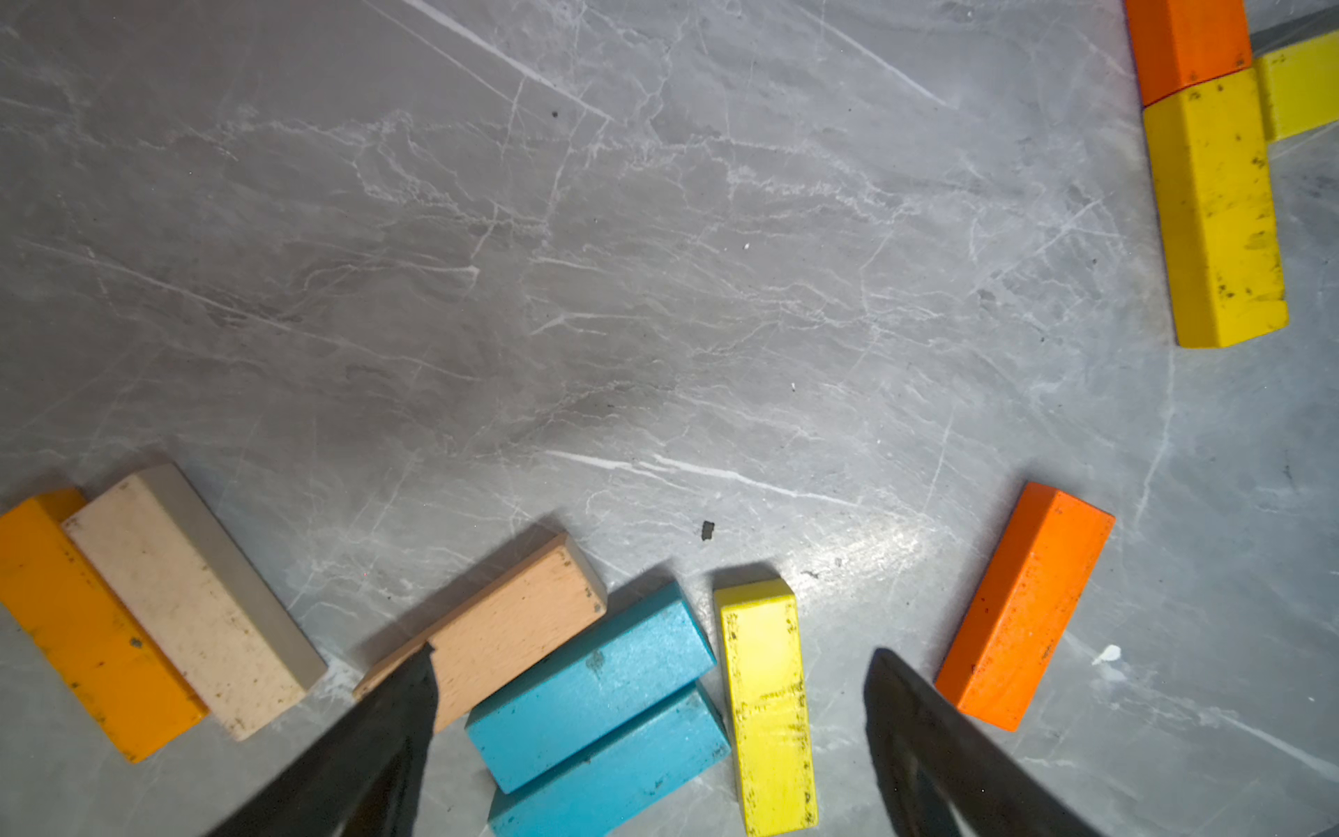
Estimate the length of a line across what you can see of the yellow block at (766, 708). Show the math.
Real size ≈ 2.9 cm
Edges: (731, 713), (806, 703)
Size in the image = √((806 − 731)² + (713 − 703)²) = 76 px
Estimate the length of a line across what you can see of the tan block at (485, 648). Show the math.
Real size ≈ 3.1 cm
Edges: (456, 607), (509, 682)
Size in the image = √((509 − 456)² + (682 − 607)²) = 92 px
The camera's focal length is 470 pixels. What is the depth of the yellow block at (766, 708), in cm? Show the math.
Distance = focal length × real size ÷ size in the image = 470 × 2.9 ÷ 76 = 17.9 cm
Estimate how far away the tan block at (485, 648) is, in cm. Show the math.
Distance = focal length × real size ÷ size in the image = 470 × 3.1 ÷ 92 = 15.8 cm
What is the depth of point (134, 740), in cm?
15.8
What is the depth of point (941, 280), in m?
0.181
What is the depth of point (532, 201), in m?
0.167
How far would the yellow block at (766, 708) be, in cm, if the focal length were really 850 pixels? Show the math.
Distance = focal length × real size ÷ size in the image = 850 × 2.9 ÷ 76 = 32.4 cm
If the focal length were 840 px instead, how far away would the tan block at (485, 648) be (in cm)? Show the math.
Distance = focal length × real size ÷ size in the image = 840 × 3.1 ÷ 92 = 28.3 cm
